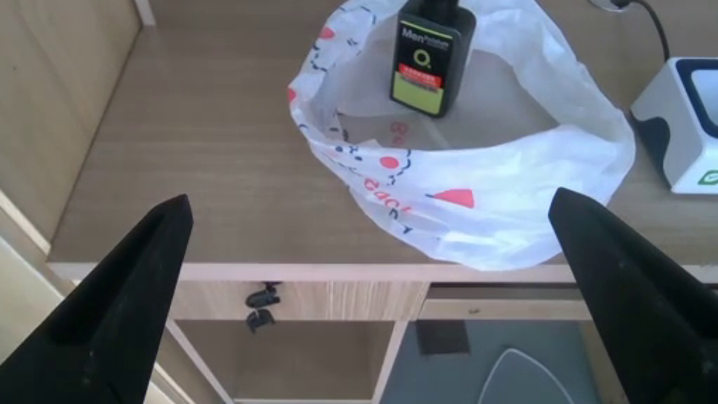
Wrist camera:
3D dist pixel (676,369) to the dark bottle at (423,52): 0.380 m
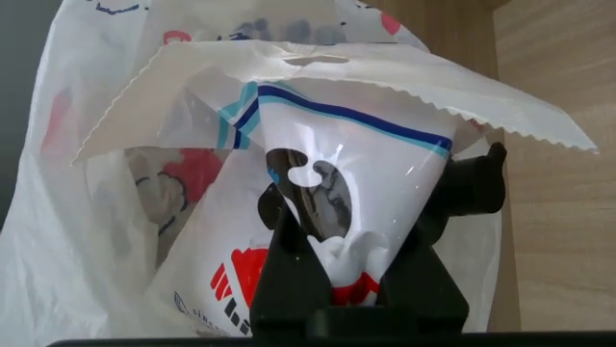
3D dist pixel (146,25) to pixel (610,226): 0.457 m
